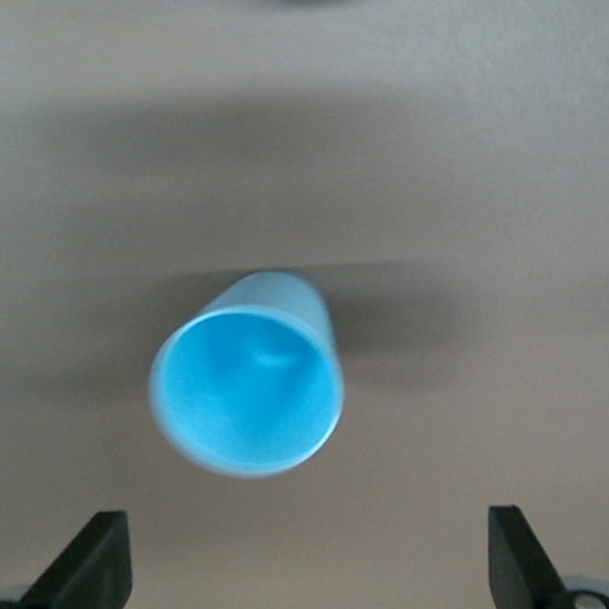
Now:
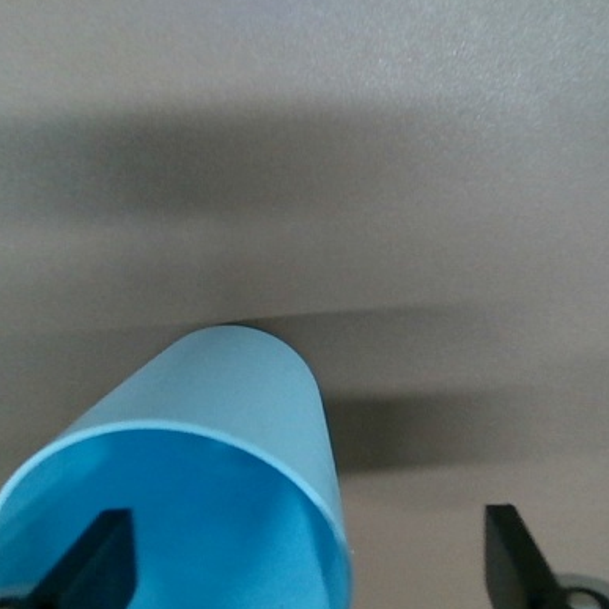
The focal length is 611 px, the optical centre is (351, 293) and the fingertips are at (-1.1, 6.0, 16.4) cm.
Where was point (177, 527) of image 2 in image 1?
[247, 383]
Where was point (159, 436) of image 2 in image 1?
[245, 320]
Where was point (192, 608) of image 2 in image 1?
[255, 423]
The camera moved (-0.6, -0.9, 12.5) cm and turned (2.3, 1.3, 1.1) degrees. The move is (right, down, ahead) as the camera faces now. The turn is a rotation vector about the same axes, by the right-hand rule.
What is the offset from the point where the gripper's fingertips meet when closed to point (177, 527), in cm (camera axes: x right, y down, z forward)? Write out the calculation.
Same point in image 1: (247, 383)
Lens distortion: small
With the camera's turn undone = (247, 383) rotated by (-2.3, -1.3, -1.1) degrees = (234, 411)
Parallax in y = 411 − 527 = -116 px
Pixels from centre = 411 − 293 = 118 px
Depth = (focal length × move down − pixels from centre × move ahead) / parallax = (611 × (-0.9) − 118 × 12.5) / (-116) = (-549.9 − 1475) / (-116) = -2024.9 / (-116) = 17.5 cm
Right of the camera = (x − centre x) × depth / focal length = (177 − 351) × 17.5 / 611 = -5.0 cm
Down from the camera = (y − centre y) × depth / focal length = (527 − 293) × 17.5 / 611 = 6.7 cm
Offset = (right, down, depth) − fingertips = (-5.0, 6.7, 17.5) − (-1.1, 6.0, 16.4) = (-3.9, 0.7, 1.1) cm
Between the fingers? maybe
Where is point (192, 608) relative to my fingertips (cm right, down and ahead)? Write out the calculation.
Same point in image 1: (255, 423)
Lens distortion: small
With the camera's turn undone = (255, 423) rotated by (-2.3, -1.3, -1.1) degrees = (243, 451)
Parallax in y = 451 − 608 = -157 px
Pixels from centre = 451 − 293 = 158 px
Depth = (focal length × move down − pixels from centre × move ahead) / parallax = (611 × (-0.9) − 158 × 12.5) / (-157) = (-549.9 − 1975) / (-157) = -2524.9 / (-157) = 16.1 cm
Right of the camera = (x − centre x) × depth / focal length = (192 − 351) × 16.1 / 611 = -4.2 cm
Down from the camera = (y − centre y) × depth / focal length = (608 − 293) × 16.1 / 611 = 8.3 cm
Offset = (right, down, depth) − fingertips = (-4.2, 8.3, 16.1) − (-1.1, 6.0, 16.4) = (-3.1, 2.3, -0.3) cm
Between the fingers? no
